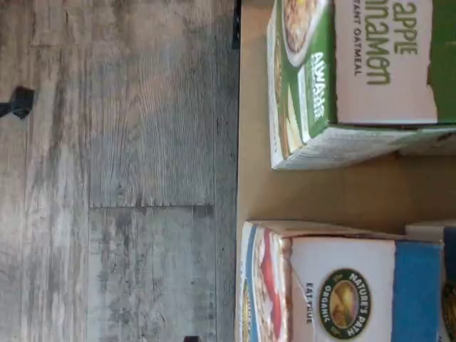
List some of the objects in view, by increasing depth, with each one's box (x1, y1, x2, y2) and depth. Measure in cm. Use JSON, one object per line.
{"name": "blue and white box", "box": [237, 222, 442, 342], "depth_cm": 17.3}
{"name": "green oatmeal box", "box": [267, 0, 456, 169], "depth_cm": 17.7}

